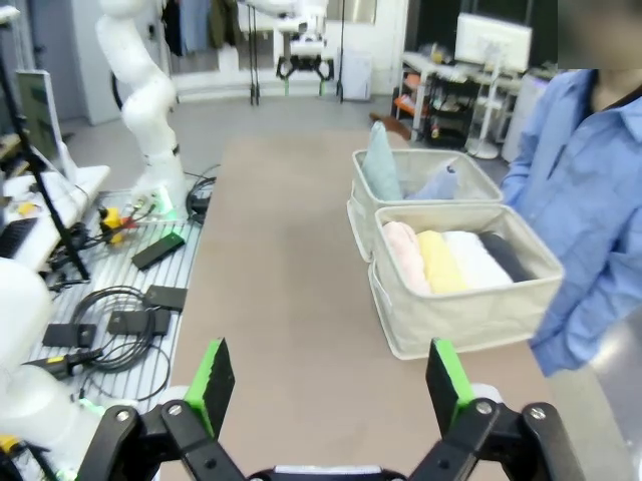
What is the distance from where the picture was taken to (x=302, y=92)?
4.16 meters

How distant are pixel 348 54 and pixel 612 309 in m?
3.91

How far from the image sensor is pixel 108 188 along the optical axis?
2569 millimetres

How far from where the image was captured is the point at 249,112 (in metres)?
3.69

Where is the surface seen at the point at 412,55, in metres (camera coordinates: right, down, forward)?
(0.932, -1.986, 3.284)

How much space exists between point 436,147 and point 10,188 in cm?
319.9

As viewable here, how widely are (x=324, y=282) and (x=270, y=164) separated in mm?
482

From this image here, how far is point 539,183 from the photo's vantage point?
0.68 meters

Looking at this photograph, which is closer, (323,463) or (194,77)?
(323,463)

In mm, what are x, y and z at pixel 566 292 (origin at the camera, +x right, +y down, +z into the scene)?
(505, 88, 629)

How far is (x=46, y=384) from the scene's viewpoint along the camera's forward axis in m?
0.36

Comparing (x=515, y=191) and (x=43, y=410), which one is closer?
(x=43, y=410)

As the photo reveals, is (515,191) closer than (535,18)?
Yes

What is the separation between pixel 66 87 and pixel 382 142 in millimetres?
4856

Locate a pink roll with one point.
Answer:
(404, 257)

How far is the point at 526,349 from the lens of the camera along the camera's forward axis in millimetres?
553

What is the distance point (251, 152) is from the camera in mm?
1076

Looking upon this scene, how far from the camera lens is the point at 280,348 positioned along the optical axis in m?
0.56
